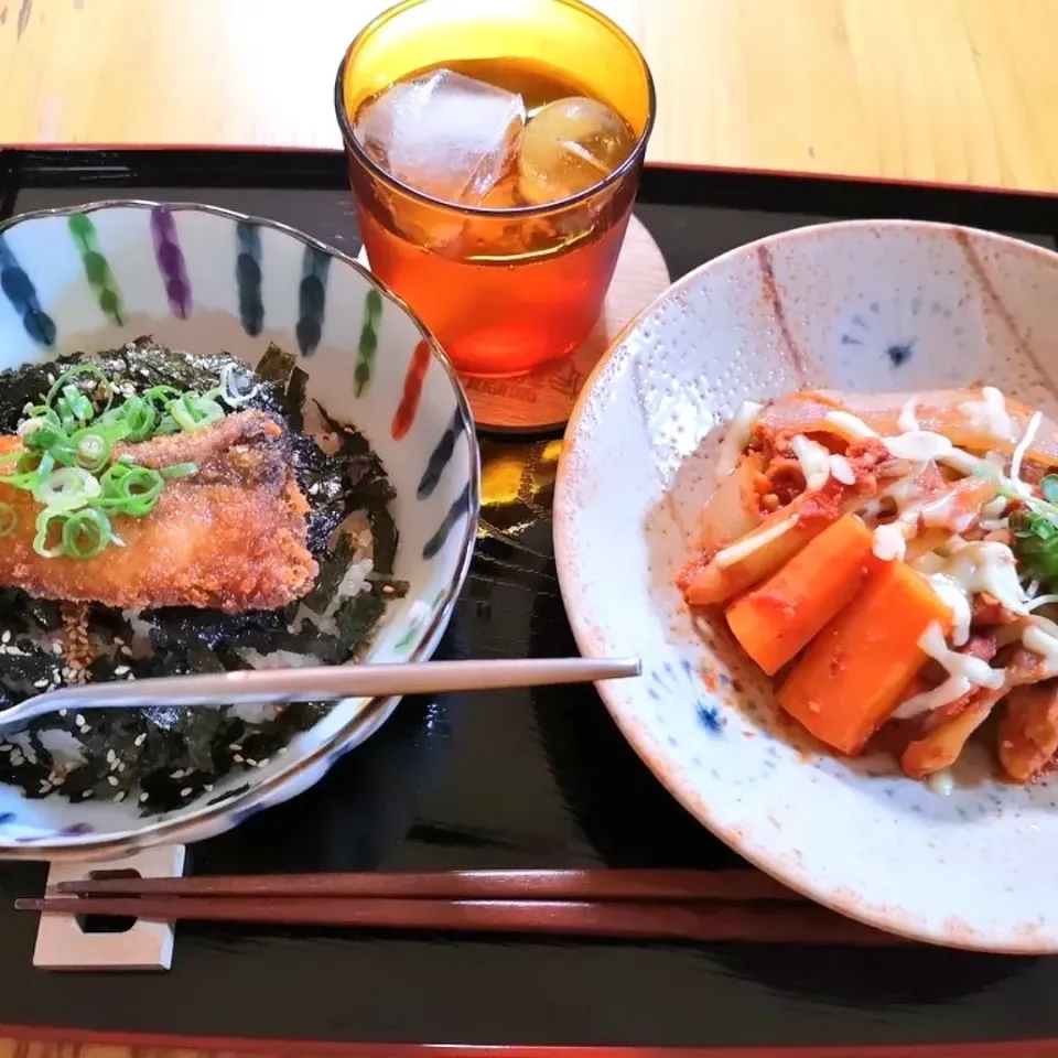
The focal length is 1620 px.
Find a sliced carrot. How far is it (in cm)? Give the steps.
Position in the image: (863, 659)
Edges: (812, 732), (922, 578)
Size in the image = sqrt((922 - 812)**2 + (732 - 578)**2) = 189 px
Physical size ~ 4.6 cm
Distance from the camera = focal length * physical size / size in the image = 1620 * 4.6 / 189 = 39.4 cm
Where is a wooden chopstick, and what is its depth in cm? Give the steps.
Position in the image: (511, 916)
Edges: (22, 903), (902, 942)
Size in the image = sqrt((902 - 22)**2 + (942 - 903)**2) = 881 px
Physical size ~ 20.6 cm
Distance from the camera = focal length * physical size / size in the image = 1620 * 20.6 / 881 = 37.9 cm
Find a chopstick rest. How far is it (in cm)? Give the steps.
Position in the image: (108, 945)
Edges: (39, 968), (183, 867)
Size in the image = sqrt((183 - 39)**2 + (968 - 867)**2) = 176 px
Physical size ~ 4.0 cm
Distance from the camera = focal length * physical size / size in the image = 1620 * 4.0 / 176 = 36.8 cm
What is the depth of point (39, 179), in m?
0.518
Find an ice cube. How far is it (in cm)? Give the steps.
Position in the image: (443, 133)
Edges: (355, 125), (518, 140)
Size in the image = sqrt((518 - 355)**2 + (140 - 125)**2) = 164 px
Physical size ~ 4.5 cm
Distance from the camera = focal length * physical size / size in the image = 1620 * 4.5 / 164 = 44.5 cm
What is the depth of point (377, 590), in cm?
41.5
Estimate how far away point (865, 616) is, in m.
0.399
